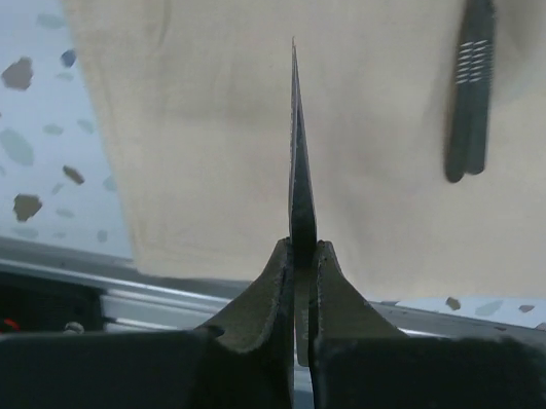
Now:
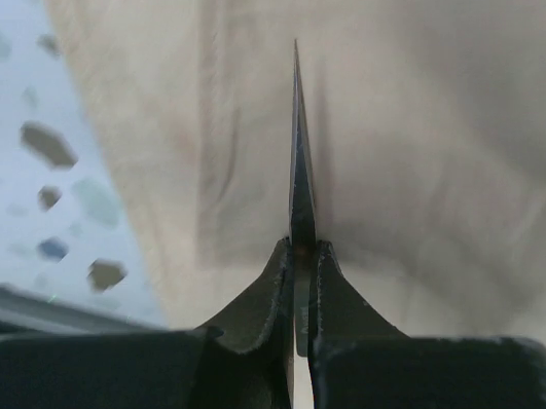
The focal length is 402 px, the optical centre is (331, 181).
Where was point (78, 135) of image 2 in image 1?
[0, 96]
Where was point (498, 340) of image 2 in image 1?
on the gripper
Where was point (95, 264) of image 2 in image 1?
[17, 199]
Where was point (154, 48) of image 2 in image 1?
[48, 37]
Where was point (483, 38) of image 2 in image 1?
[235, 26]
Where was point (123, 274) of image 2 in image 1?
[39, 206]
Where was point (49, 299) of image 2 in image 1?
out of view
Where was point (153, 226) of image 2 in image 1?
[59, 162]
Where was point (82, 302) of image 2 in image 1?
[8, 234]
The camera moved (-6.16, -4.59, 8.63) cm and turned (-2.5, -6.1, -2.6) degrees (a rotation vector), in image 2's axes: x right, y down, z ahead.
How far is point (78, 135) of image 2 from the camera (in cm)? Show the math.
Same point in image 1: (0, 96)
Lens distortion: small
With the camera's turn undone = (0, 96) rotated by (2.5, 6.1, 2.6) degrees = (67, 72)
Shift in y = 72 − 135 = -63 px
Pixels from centre = 72 − 181 = -109 px
Depth = (focal length × move down − pixels from centre × move ahead) / shift = (402 × (-4.59) − (-109) × 8.63) / (-63) = (-1845.18 − (-940.67)) / (-63) = -904.51 / (-63) = 14.4 cm
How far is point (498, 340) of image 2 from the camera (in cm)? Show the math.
Same point in image 1: it moves with the camera, so can't triangulate
Estimated depth ≈ 3.4 cm
